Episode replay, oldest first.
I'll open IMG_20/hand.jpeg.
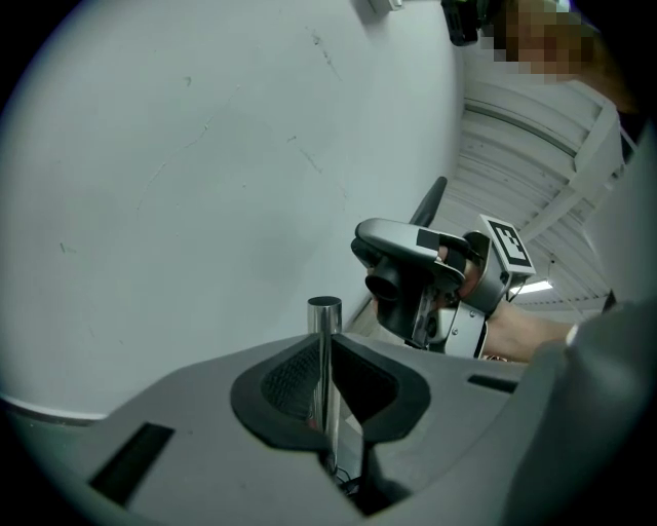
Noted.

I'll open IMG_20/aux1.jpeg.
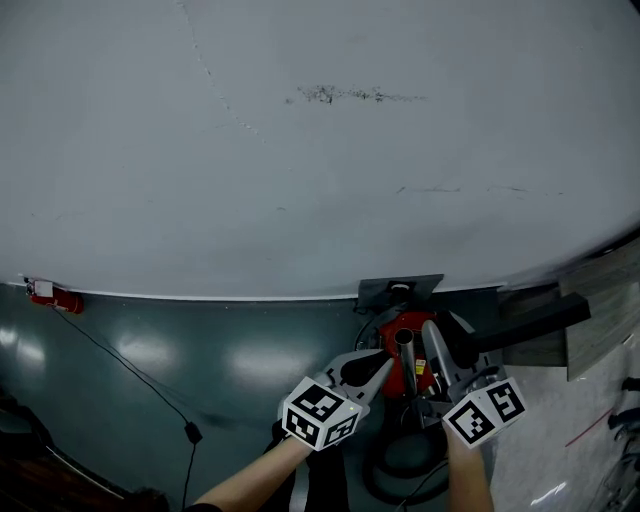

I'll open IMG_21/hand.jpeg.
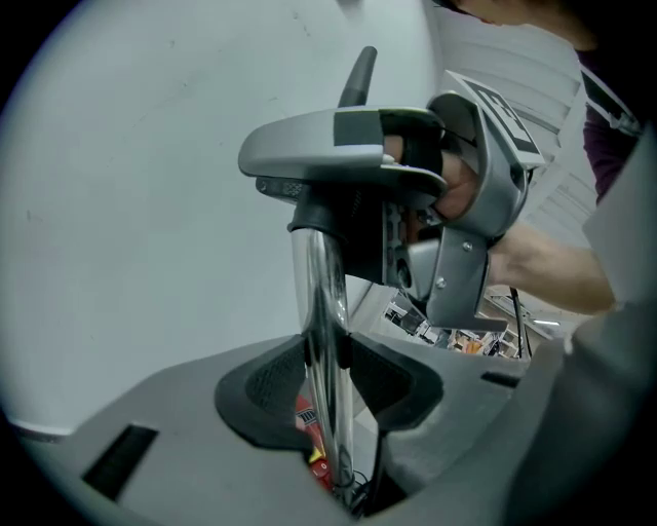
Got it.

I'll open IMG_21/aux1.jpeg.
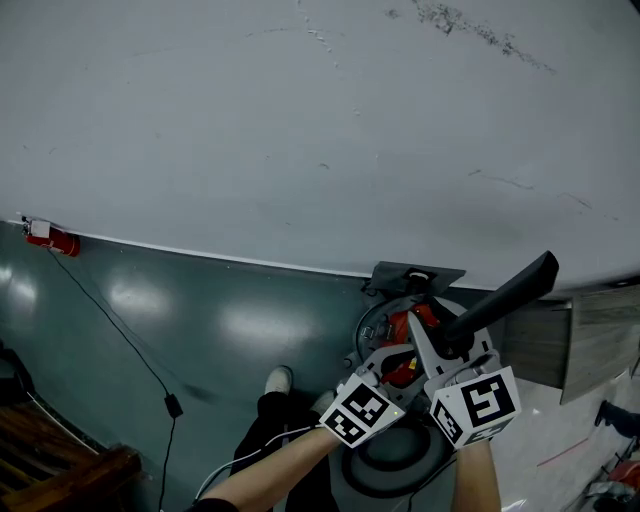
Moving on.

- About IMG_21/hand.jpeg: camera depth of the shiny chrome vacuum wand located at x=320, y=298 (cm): 8.5
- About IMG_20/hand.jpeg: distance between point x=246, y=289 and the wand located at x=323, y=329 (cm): 24.1
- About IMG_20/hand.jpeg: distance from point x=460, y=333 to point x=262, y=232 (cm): 28.9
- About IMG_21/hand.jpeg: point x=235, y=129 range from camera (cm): 15.0
